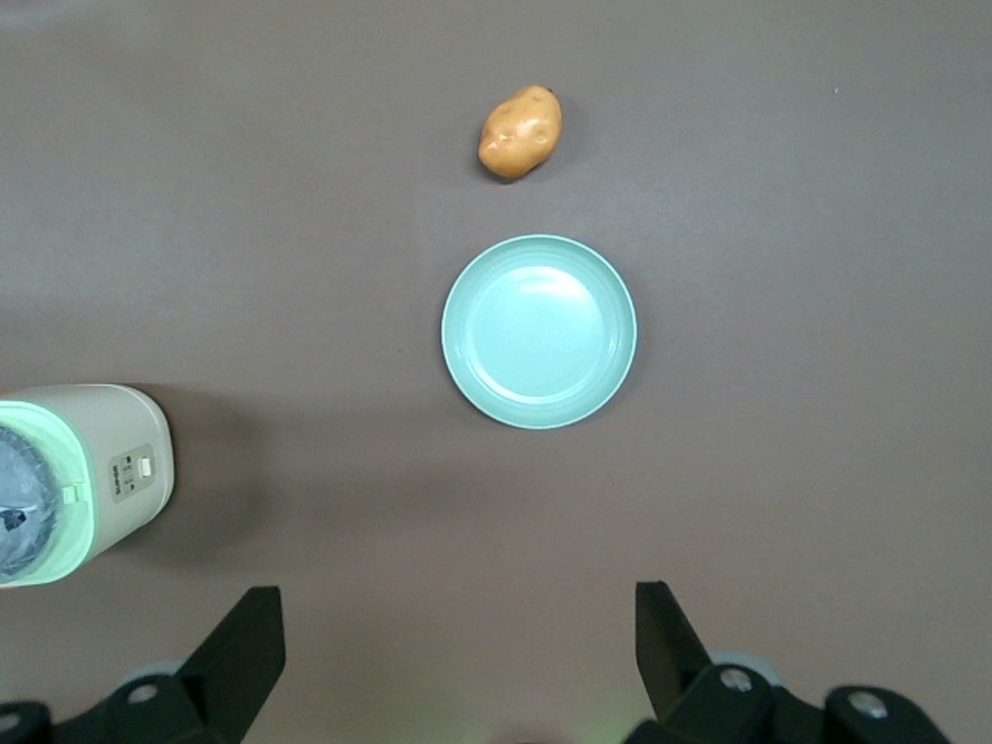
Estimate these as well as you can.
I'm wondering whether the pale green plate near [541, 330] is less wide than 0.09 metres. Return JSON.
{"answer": false}

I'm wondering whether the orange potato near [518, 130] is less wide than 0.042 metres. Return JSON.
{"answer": false}

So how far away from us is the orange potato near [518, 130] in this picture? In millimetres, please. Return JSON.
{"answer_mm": 562}

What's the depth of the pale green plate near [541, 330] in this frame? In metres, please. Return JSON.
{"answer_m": 0.623}

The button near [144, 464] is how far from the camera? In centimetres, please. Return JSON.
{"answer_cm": 58.5}

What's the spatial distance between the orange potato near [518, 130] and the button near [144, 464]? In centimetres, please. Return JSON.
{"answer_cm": 48.7}

